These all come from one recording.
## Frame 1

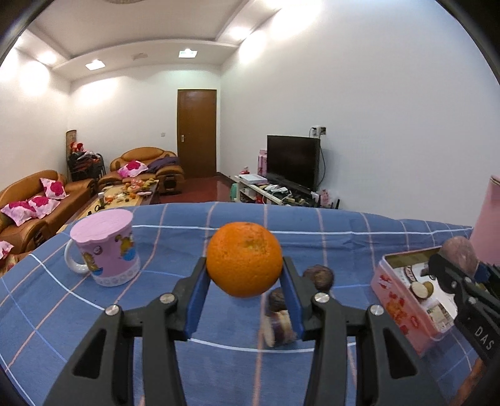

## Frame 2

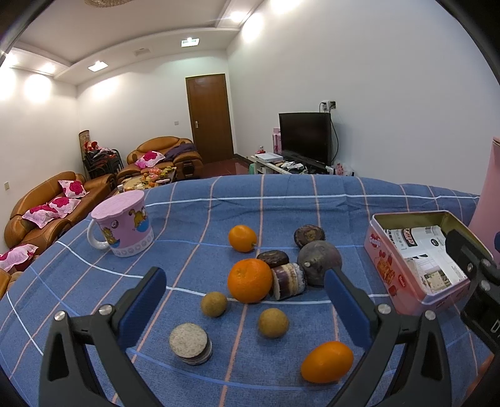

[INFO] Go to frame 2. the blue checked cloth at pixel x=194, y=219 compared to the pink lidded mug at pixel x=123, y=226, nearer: the pink lidded mug
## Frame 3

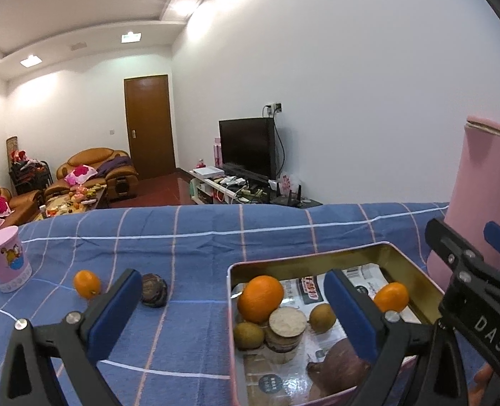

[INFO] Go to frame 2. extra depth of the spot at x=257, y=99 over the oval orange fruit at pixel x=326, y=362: 2540 millimetres
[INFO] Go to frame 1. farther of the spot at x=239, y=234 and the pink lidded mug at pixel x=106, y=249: the pink lidded mug at pixel x=106, y=249
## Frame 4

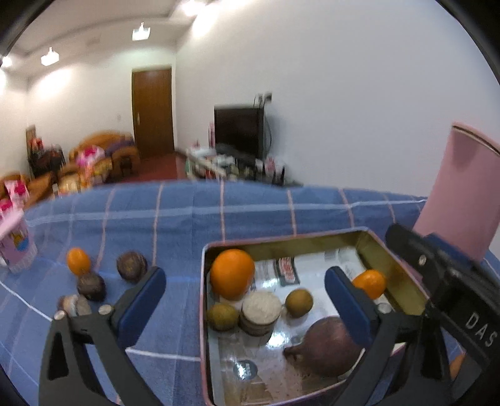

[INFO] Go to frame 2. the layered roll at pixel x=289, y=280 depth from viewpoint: 173 millimetres
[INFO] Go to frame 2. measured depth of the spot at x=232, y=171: 3484 millimetres
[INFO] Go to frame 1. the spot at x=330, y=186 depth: 1498 millimetres
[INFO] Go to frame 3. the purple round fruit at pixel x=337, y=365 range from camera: 106 millimetres
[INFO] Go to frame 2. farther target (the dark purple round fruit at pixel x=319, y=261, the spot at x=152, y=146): the spot at x=152, y=146
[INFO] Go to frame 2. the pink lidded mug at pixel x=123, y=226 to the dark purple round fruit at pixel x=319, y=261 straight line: 265 millimetres
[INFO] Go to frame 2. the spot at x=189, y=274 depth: 225 millimetres
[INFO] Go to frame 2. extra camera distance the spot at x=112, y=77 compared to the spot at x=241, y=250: 2361 millimetres
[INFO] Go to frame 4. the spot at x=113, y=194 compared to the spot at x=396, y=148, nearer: the spot at x=113, y=194
